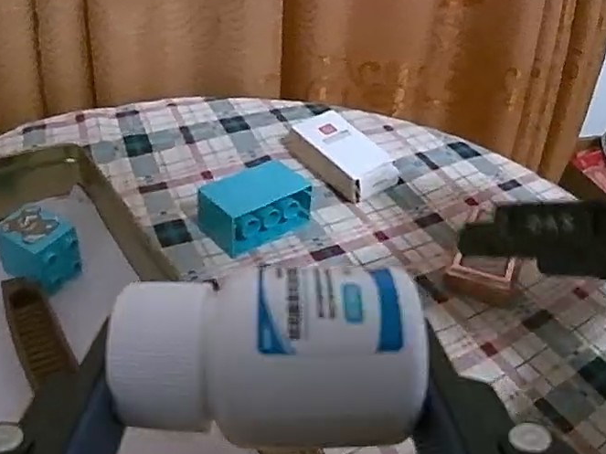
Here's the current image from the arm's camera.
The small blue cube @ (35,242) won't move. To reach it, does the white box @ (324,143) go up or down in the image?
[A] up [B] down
[B] down
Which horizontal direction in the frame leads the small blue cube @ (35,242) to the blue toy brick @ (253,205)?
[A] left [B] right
[B] right
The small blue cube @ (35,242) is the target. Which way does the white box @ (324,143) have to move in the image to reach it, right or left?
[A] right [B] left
[B] left
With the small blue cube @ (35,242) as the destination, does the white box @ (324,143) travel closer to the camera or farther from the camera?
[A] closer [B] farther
[A] closer
